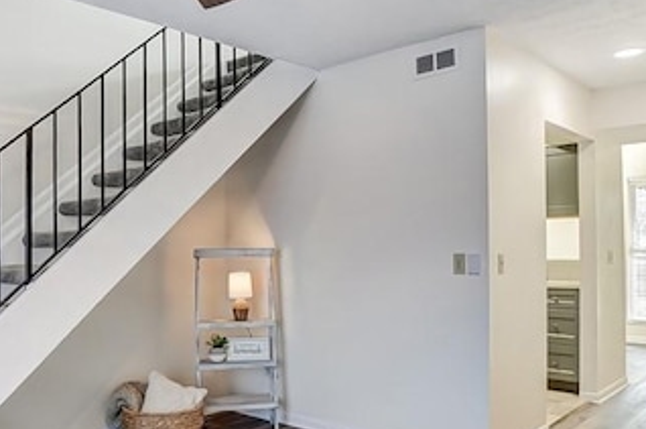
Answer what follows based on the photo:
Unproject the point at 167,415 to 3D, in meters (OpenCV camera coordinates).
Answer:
(-0.99, 1.28, 3.52)

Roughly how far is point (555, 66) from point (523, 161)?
0.89 metres

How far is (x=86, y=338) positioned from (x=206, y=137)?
60.8 inches

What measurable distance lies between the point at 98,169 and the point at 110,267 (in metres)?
1.23

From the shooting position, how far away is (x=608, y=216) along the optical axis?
17.4ft

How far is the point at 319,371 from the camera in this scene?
408cm

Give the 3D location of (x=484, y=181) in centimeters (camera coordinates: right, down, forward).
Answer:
(88, -16, 346)

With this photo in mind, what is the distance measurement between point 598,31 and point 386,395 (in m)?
2.46

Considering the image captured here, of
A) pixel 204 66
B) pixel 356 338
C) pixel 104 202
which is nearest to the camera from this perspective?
pixel 104 202

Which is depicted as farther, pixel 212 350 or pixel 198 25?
pixel 212 350

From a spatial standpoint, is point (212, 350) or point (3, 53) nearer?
point (3, 53)

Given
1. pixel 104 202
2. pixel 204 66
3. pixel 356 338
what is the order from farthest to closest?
pixel 204 66 → pixel 356 338 → pixel 104 202

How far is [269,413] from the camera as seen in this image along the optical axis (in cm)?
426

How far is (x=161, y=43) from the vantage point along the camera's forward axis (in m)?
4.51

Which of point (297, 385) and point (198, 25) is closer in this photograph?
point (198, 25)

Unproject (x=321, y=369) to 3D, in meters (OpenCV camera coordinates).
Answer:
(-0.02, 1.10, 4.07)

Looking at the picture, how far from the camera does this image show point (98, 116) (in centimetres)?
396

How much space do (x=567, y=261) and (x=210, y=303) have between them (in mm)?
4062

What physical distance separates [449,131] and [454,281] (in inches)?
34.4

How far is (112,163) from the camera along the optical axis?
13.2 ft

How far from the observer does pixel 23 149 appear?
11.5 ft

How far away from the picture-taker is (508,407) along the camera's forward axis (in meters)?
3.53

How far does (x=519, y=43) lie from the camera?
386 centimetres
